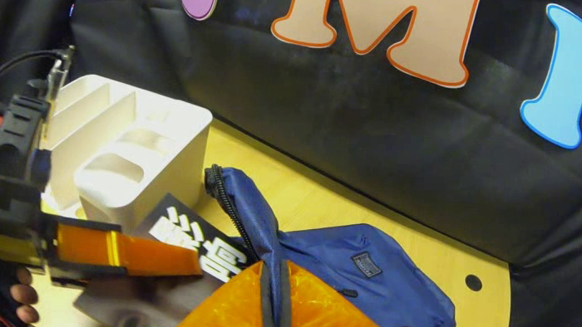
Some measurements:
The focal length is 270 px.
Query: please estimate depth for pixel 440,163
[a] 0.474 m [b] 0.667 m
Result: [a]
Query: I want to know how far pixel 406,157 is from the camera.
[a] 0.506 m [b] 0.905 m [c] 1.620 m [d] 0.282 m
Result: [a]
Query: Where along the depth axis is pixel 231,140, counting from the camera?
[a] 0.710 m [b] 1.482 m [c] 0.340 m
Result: [a]
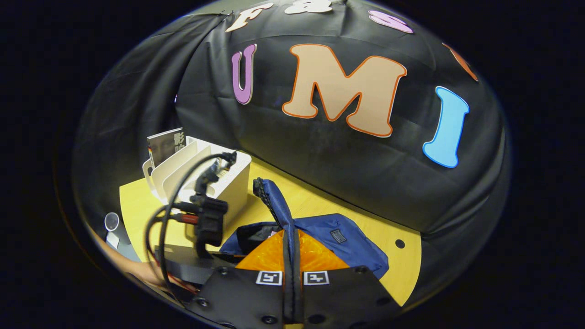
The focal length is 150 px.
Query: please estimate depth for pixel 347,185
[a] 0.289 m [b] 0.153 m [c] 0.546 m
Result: [c]
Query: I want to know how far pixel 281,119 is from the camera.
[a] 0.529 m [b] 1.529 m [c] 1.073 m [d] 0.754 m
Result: [a]
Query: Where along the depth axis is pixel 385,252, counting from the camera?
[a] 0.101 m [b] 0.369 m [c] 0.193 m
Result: [b]
